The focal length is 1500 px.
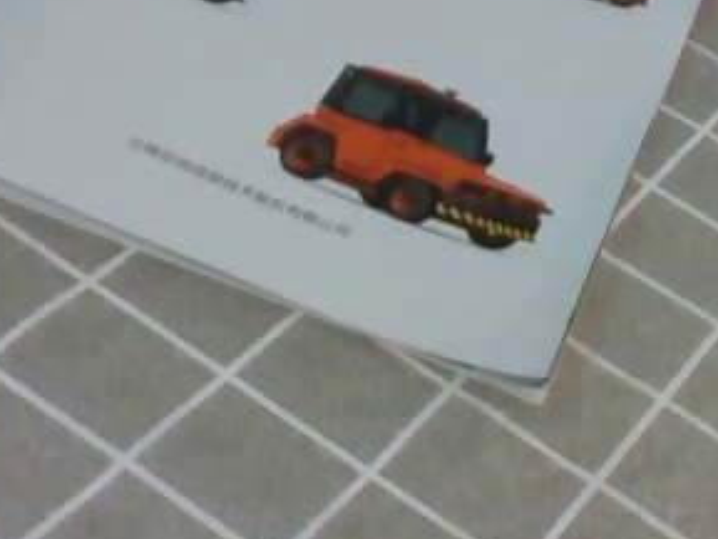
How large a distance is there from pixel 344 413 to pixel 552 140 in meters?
0.137

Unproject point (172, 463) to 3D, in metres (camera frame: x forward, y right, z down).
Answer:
(0.387, -0.047, 0.049)

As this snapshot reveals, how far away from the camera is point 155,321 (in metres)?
0.419

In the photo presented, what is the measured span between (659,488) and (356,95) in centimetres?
16.8

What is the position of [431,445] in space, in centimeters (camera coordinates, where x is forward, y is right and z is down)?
(40.2, 1.9, 4.7)

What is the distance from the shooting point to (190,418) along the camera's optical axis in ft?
1.303

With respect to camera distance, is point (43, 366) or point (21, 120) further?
point (21, 120)

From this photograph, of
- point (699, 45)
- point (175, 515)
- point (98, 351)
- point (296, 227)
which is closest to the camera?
point (175, 515)

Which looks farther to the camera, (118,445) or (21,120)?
(21,120)

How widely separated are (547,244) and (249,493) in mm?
131

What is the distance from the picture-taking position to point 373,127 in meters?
0.484

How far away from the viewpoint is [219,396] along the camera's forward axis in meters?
0.404

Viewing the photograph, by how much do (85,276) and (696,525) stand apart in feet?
0.592

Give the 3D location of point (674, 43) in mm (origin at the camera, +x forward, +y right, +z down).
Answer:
(539, 113, -82)

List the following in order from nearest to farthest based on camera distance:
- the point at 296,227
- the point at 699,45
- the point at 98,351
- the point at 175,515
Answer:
1. the point at 175,515
2. the point at 98,351
3. the point at 296,227
4. the point at 699,45

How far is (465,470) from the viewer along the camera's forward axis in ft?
1.305

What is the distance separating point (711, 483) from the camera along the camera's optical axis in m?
0.406

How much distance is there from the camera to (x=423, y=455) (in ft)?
1.310

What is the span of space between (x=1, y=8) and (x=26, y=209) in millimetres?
86

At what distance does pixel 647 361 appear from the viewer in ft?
1.425

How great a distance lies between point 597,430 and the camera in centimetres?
41.3

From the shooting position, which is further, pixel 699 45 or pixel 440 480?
pixel 699 45

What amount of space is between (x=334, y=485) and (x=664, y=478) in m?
0.091
